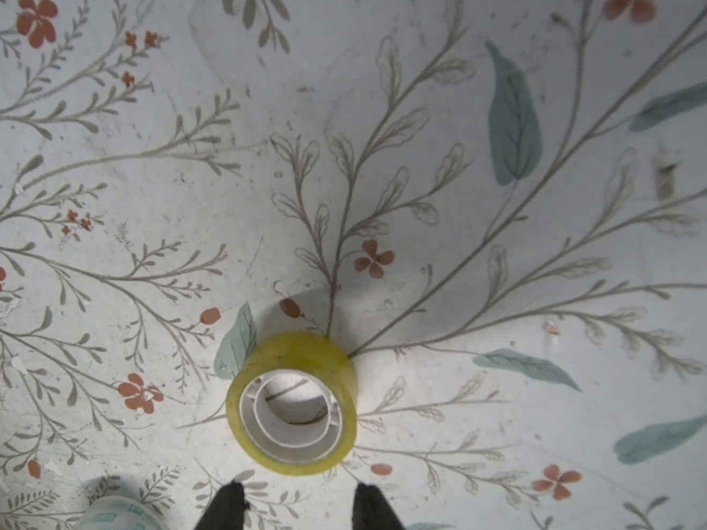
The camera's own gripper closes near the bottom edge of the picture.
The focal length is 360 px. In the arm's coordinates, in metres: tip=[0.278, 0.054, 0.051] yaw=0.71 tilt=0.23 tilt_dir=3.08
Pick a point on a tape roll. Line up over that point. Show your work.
Tape roll: at (291, 400)
Where the gripper would land: (321, 422)
Error right in the image ≈ -0.013 m
Error up in the image ≈ 0.000 m
Image right, in the arm's axes = (cos(yaw), sin(yaw)) = (cos(0.71), sin(0.71)) = (0.758, 0.652)
Image up, in the arm's axes = (-sin(yaw), cos(yaw)) = (-0.652, 0.758)
Move = error right × image right + error up × image up = -0.013 × (0.758, 0.652) + 0.000 × (-0.652, 0.758) = (-0.010, -0.008) m
Target = tip + move = (0.278, 0.054) + (-0.010, -0.008) = (0.268, 0.046) m
Length of the move = √((-0.010)² + (-0.008)²) = 0.013 m
Already lined up (within 0.02 m)? 0.013 < 0.02, so yes
